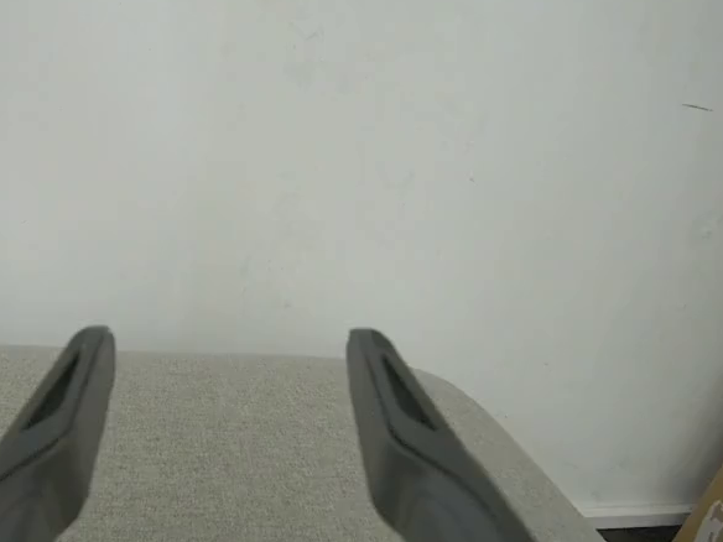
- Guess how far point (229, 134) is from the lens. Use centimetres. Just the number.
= 49.4
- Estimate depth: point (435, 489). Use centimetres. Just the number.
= 7.7
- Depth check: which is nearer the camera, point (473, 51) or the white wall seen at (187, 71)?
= white wall seen at (187, 71)
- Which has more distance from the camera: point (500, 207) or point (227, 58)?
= point (500, 207)
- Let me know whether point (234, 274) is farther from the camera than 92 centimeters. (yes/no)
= No.
